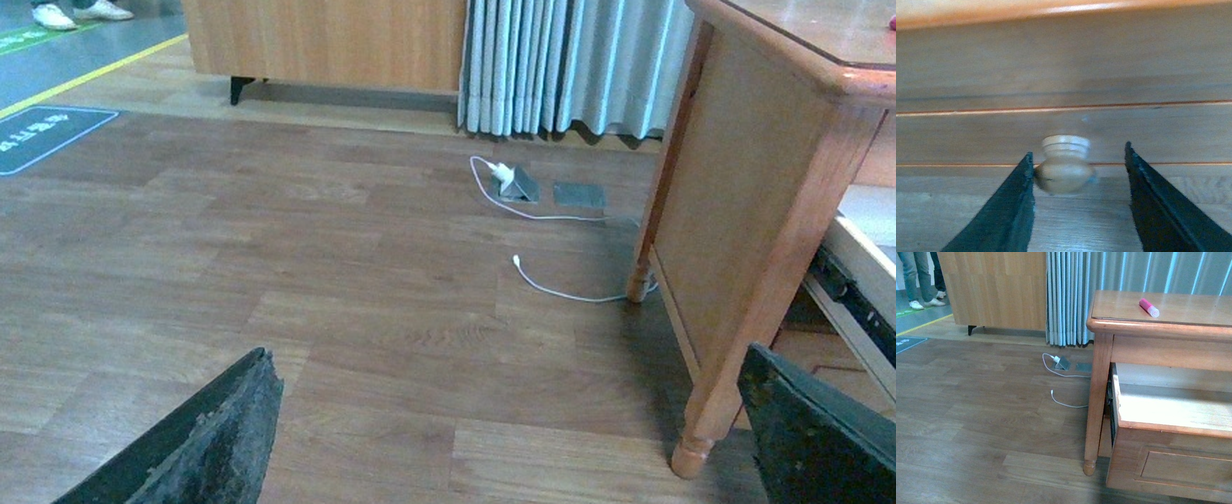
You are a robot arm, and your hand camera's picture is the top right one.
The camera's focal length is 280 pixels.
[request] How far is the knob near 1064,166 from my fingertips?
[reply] roughly 0.2 inches
